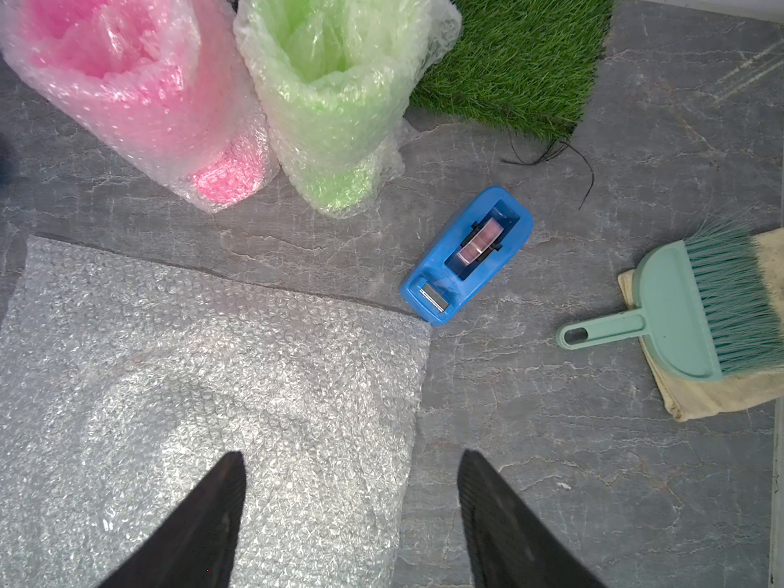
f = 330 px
The distance separating the brush @ x=690, y=314 from the fingertips is 372 mm.
The whole tape dispenser @ x=467, y=256 sits 215 mm from the gripper's fingertips.
